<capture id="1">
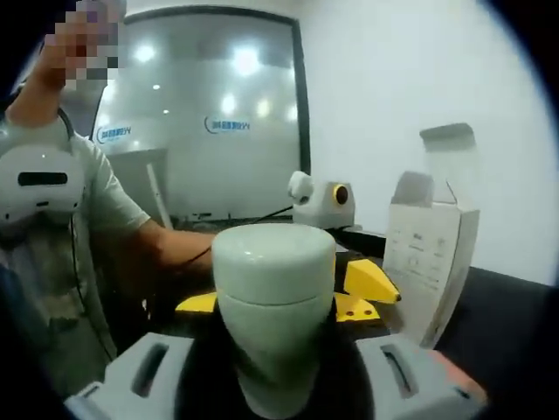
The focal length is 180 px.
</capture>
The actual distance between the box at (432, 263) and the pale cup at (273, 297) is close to 10 cm.
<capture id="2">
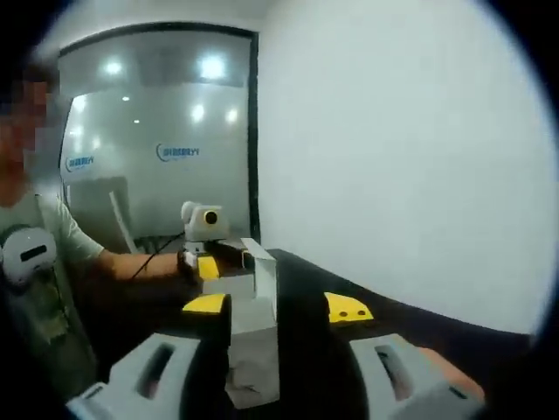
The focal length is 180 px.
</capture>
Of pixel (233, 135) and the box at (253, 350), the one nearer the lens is the box at (253, 350).
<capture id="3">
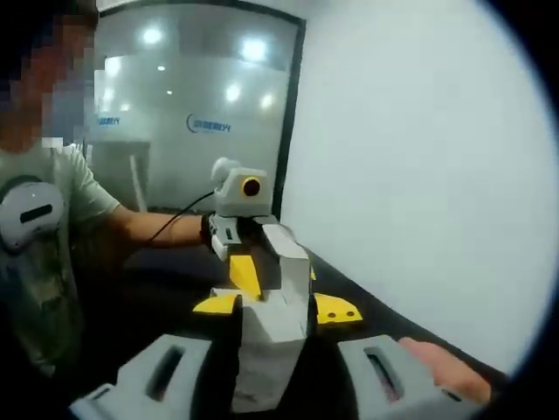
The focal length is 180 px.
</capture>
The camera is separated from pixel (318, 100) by 74 cm.
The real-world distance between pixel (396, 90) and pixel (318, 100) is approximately 43 cm.
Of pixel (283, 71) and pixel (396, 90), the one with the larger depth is pixel (283, 71).
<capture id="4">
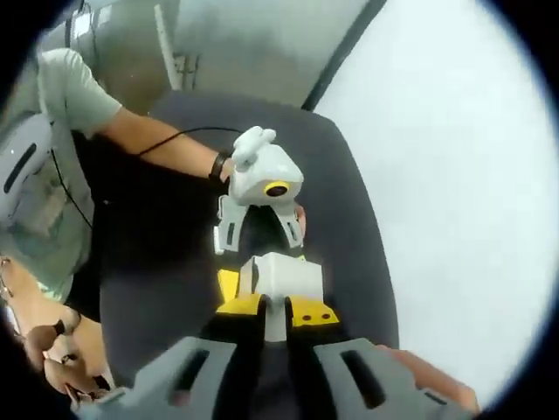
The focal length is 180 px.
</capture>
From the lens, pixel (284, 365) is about 25 cm away.
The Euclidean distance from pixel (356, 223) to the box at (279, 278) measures 40 cm.
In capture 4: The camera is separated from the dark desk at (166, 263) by 26 cm.
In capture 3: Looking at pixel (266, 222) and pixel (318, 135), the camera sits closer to pixel (266, 222).
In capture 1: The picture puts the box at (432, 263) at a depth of 8 cm.
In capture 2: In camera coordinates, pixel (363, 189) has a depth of 48 cm.
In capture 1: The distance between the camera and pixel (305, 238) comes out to 8 cm.
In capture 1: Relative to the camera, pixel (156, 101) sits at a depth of 67 cm.
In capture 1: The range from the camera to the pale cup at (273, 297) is 6 cm.
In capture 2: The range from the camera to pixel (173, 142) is 82 cm.
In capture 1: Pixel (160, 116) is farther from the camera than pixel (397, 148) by 20 cm.
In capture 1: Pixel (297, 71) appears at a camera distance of 93 cm.
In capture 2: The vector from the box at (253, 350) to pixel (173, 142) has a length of 100 cm.
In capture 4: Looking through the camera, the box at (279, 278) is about 13 cm away.
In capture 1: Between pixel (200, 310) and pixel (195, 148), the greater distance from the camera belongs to pixel (195, 148).
